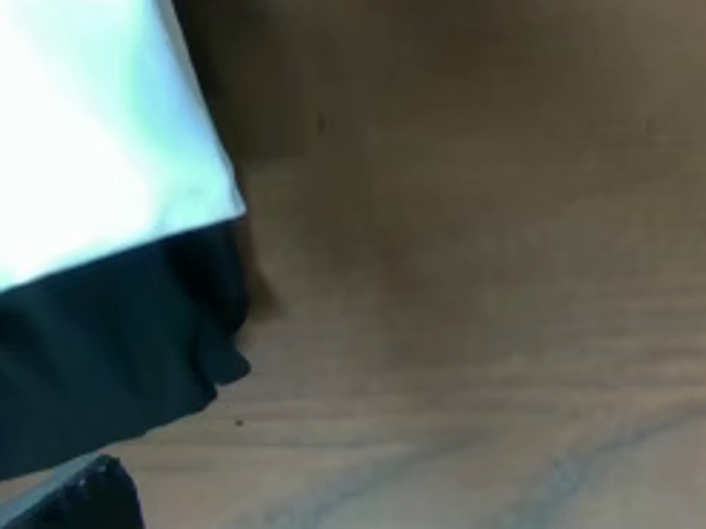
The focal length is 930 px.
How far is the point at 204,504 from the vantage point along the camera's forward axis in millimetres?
340

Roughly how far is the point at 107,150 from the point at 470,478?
166 millimetres

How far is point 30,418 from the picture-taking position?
285 mm

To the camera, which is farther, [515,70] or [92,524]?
[515,70]

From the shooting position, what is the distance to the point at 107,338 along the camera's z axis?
0.921 ft

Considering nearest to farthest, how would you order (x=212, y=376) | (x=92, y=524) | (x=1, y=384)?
1. (x=92, y=524)
2. (x=1, y=384)
3. (x=212, y=376)

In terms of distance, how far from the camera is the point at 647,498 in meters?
0.32

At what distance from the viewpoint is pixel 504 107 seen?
0.35m

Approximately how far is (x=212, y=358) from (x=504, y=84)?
14.6 cm

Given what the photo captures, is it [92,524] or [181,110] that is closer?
[92,524]

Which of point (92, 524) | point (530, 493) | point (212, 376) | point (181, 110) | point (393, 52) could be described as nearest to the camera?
point (92, 524)

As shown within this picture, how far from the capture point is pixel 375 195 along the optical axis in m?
0.35

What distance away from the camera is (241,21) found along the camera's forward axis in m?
0.36

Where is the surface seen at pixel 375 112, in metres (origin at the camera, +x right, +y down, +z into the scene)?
(0.009, -0.057, 0.353)

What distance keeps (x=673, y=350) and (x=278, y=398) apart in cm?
14.1

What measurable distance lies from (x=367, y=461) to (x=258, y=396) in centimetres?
4.4

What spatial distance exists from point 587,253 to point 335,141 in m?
0.10

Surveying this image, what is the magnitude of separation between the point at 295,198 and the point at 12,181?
0.12 meters

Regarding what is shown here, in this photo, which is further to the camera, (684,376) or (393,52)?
(393,52)

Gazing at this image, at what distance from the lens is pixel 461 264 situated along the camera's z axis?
1.121ft

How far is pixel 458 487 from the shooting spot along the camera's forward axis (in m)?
0.33

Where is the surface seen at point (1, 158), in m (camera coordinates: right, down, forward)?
(-0.085, -0.027, 0.252)

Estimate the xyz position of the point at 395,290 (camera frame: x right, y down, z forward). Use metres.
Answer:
(0.017, 0.009, 0.343)
